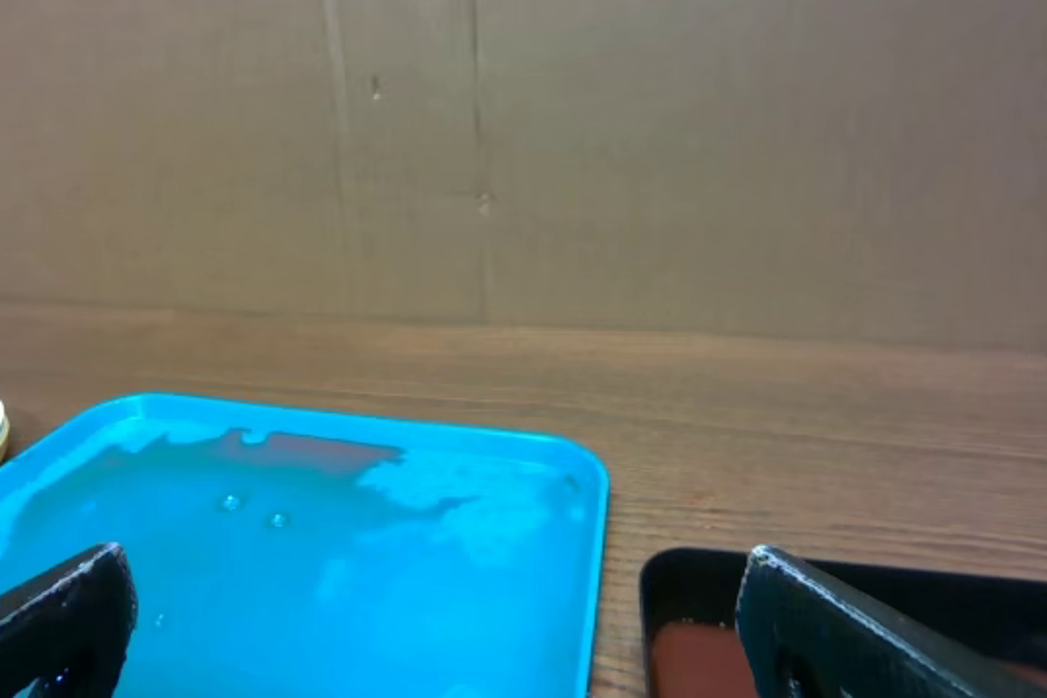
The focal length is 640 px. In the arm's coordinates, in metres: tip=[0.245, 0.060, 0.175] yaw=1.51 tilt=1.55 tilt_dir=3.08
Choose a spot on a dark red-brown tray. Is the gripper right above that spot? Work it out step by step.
Dark red-brown tray: at (695, 622)
Going straight down, the gripper lands: below the picture
Gap right in the picture ≈ 0.110 m
Gap up in the picture ≈ 0.145 m
Picture right, in the arm's axes = (cos(yaw), sin(yaw)) = (cos(1.51), sin(1.51)) = (0.061, 0.998)
Picture up, in the arm's axes = (-sin(yaw), cos(yaw)) = (-0.998, 0.061)
Move = gap right * picture right + gap up * picture up = 0.110 * (0.061, 0.998) + 0.145 * (-0.998, 0.061) = (-0.138, 0.119) m
Goal = tip + move = (0.245, 0.060) + (-0.138, 0.119) = (0.107, 0.179) m
Distance to move = sqrt((-0.138)^2 + 0.119^2) = 0.182 m
Lined up (within 0.02 m)? 0.182 >= 0.02, so no
